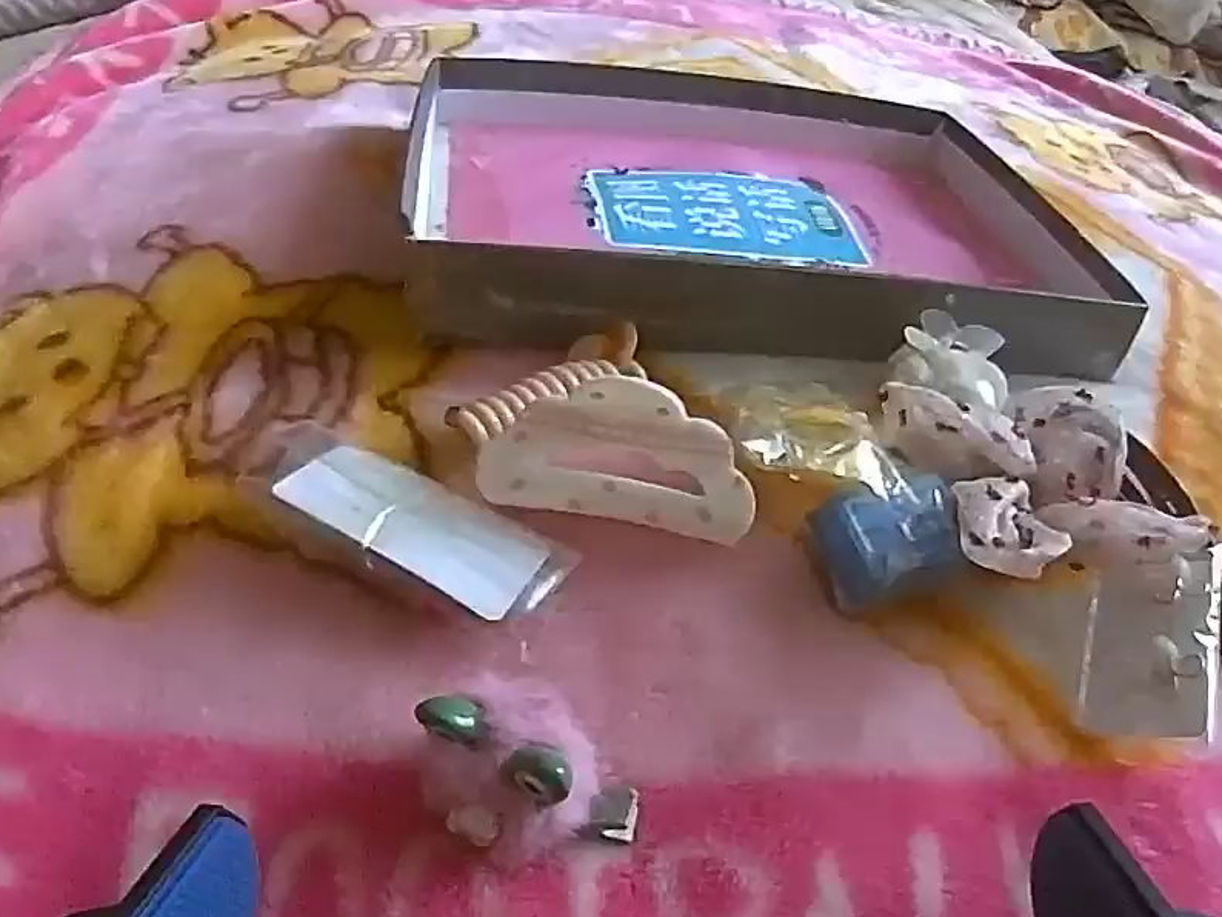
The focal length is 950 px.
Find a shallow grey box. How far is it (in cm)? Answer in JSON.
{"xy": [1073, 317], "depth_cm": 34.8}
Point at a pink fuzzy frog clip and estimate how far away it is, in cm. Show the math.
Pixel: (508, 770)
Edge pixels: (421, 786), (596, 756)
Size in pixels = sqrt((596 - 421)^2 + (786 - 756)^2) = 178 px
Physical size: about 3.8 cm
Depth = focal length * physical size / size in pixels = 950 * 3.8 / 178 = 20.3 cm
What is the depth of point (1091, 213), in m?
0.524
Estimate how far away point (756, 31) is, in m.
0.704
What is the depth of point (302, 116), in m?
0.453
